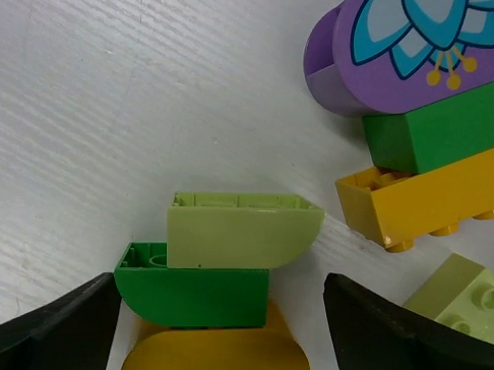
Which border of the frame, left or right, lies nearest the small dark green brick at (450, 130)? Answer: Right.
Which way should the gripper move sideways to back away from the small dark green brick at (450, 130), right or left, from the camera's view? Answer: Left.
If the robot collected items in top-down order as shown in the photo, which of the yellow lego at (464, 298) or the small dark green brick at (450, 130) would be collected earlier? Answer: The small dark green brick.
